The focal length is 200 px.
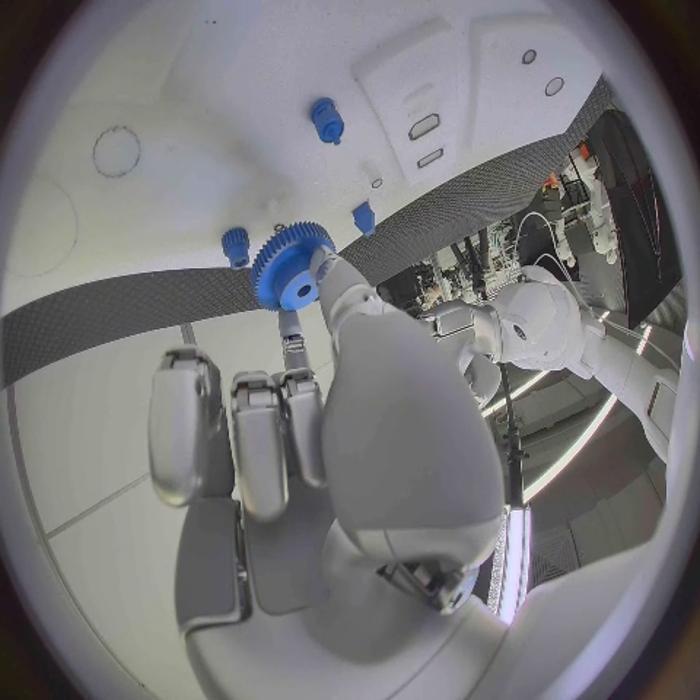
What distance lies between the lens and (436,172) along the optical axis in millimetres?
154

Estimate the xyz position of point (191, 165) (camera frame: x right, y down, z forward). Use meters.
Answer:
(-0.078, -0.076, 0.066)

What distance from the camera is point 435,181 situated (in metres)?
0.176

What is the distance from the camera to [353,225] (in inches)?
8.59

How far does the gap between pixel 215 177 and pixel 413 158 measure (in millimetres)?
145

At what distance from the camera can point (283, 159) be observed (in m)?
0.097

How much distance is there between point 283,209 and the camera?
14.1 centimetres

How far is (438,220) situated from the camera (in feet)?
1.006

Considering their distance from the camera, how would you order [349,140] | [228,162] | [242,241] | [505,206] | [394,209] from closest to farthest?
[228,162] → [349,140] → [242,241] → [394,209] → [505,206]

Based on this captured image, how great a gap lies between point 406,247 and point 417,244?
0.033 m

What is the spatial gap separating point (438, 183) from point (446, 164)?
0.041 metres

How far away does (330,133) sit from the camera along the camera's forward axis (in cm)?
7.8

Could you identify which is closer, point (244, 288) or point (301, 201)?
point (301, 201)

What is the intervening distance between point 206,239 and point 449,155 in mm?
215

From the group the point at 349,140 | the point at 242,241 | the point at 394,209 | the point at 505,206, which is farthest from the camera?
the point at 505,206

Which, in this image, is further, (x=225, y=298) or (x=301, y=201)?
(x=225, y=298)

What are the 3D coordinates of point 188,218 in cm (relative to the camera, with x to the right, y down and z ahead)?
(-10.1, -6.9, 9.4)

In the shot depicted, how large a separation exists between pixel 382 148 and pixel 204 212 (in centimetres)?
13.0

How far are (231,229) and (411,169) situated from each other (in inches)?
6.20

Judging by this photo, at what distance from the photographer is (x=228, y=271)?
19.5 cm

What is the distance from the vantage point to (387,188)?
170 millimetres

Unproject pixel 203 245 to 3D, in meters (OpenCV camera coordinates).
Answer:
(-0.112, -0.067, 0.126)
